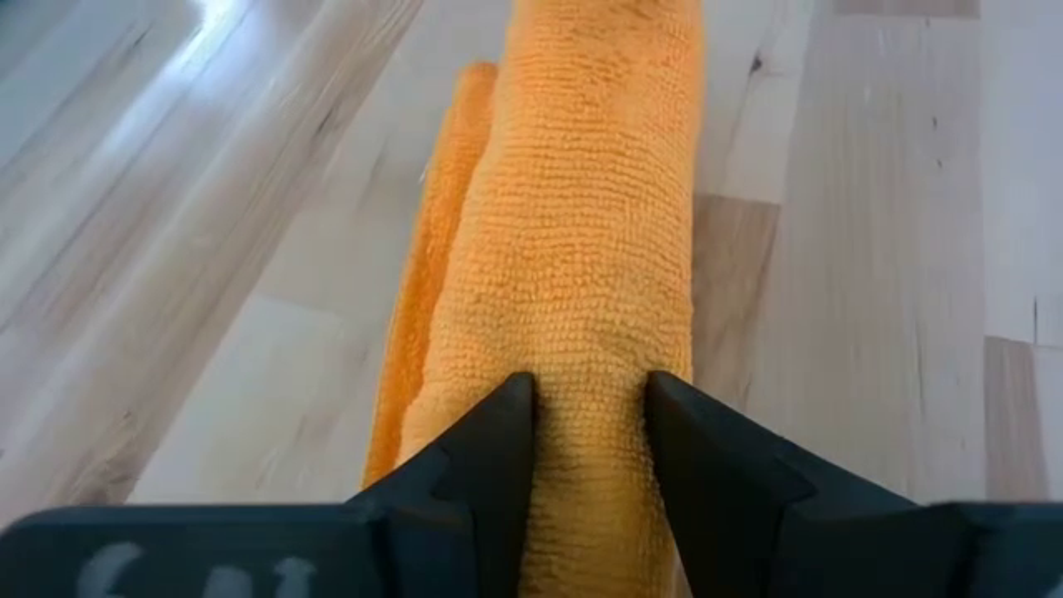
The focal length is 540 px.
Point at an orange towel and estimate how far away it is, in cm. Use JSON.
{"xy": [543, 293], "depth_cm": 10.8}
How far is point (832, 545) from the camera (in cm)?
4.8
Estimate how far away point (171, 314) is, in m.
0.149
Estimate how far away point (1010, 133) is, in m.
0.131
